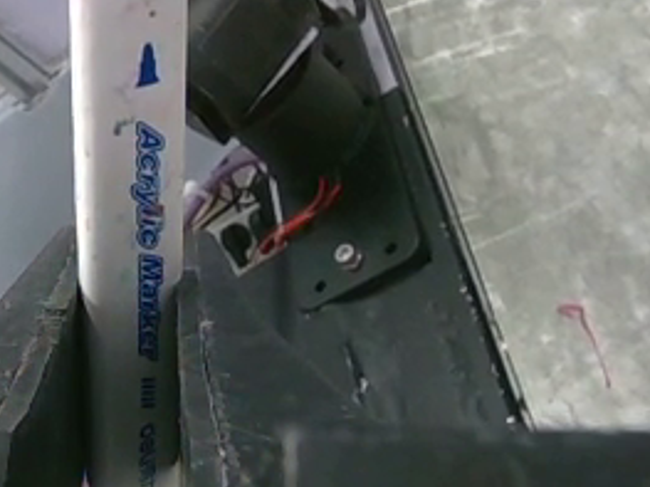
* **sensor-to-spot at (245, 428) distance:** 3.0 inches
* **sensor-to-spot at (228, 421) distance:** 3.1 inches
* **sensor-to-spot at (527, 119) distance:** 18.6 inches
* **sensor-to-spot at (322, 122) distance:** 19.2 inches
